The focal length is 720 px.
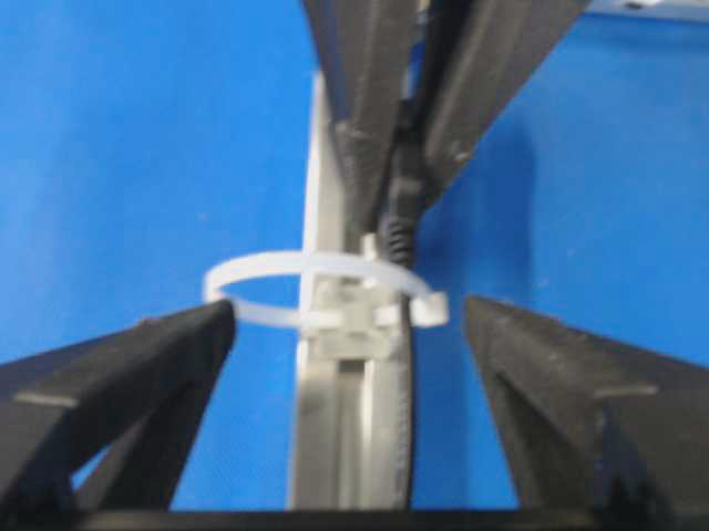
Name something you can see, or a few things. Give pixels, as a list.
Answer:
- wire (397,217)

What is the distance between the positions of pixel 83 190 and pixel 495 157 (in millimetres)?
142

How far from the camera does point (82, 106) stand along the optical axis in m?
0.253

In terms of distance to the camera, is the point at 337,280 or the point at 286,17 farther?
the point at 286,17

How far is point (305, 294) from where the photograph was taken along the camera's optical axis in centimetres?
19.8

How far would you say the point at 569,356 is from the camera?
9.5 cm

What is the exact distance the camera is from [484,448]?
8.45 inches

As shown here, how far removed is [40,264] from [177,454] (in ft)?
0.420

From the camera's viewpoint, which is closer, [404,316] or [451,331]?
[404,316]

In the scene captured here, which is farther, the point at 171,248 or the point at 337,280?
the point at 171,248

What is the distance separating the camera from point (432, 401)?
22.0 centimetres

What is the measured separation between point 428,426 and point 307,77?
0.133 metres

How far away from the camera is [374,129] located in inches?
5.87

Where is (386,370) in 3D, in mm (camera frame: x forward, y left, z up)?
(191, -10, -25)

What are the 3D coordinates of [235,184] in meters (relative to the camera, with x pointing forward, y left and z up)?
(0.244, 0.039, 0.031)

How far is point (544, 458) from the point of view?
116 millimetres

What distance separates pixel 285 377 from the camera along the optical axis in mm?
219

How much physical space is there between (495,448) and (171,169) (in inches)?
5.49
